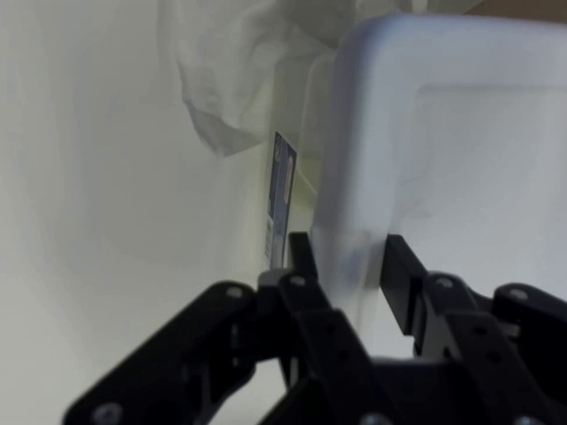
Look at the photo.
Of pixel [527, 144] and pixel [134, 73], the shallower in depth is pixel [527, 144].
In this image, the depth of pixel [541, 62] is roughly 6.2 inches.
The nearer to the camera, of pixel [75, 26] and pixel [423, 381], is pixel [423, 381].
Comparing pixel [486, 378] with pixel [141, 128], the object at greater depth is pixel [141, 128].
